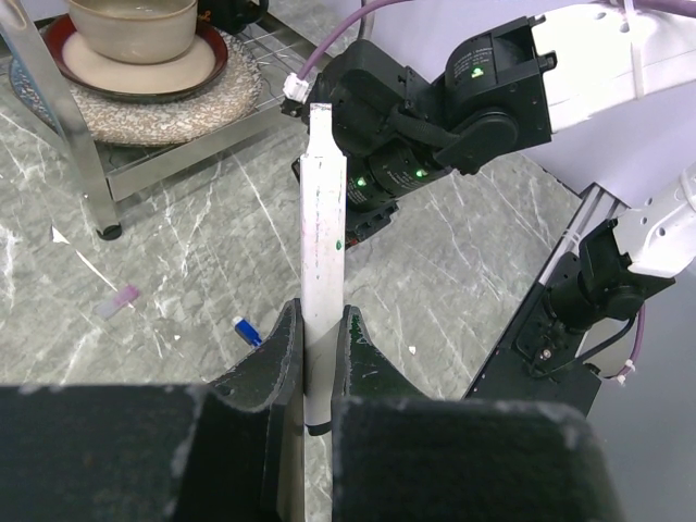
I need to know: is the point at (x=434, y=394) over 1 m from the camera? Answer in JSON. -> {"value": false}
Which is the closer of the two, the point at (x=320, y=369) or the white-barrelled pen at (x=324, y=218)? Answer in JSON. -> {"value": "point at (x=320, y=369)"}
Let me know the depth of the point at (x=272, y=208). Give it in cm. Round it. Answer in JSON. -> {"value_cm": 51}
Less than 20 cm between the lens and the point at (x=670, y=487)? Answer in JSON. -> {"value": false}
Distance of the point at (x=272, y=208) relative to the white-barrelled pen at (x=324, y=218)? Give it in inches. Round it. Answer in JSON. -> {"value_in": 16}
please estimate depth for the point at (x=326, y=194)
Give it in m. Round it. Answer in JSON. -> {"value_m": 0.11}
